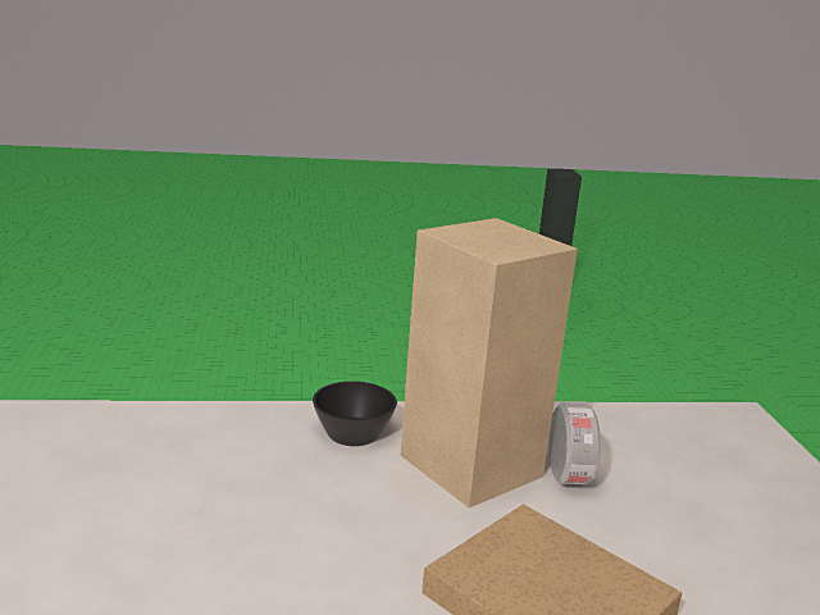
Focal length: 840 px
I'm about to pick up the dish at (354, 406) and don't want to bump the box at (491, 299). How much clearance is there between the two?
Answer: roughly 2.2 centimeters
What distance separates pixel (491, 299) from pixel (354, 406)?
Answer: roughly 29.7 centimeters
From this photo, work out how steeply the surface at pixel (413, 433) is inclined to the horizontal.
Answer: roughly 90°
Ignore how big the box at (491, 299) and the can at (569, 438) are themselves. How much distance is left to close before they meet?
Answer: roughly 1.0 centimeters
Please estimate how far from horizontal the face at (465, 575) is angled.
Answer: roughly 0°
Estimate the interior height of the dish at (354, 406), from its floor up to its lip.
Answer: roughly 3.8 centimeters
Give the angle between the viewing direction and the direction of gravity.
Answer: roughly 68°
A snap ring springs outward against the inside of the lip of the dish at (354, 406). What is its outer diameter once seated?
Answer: roughly 8.9 centimeters
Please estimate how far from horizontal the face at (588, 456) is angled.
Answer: roughly 77°
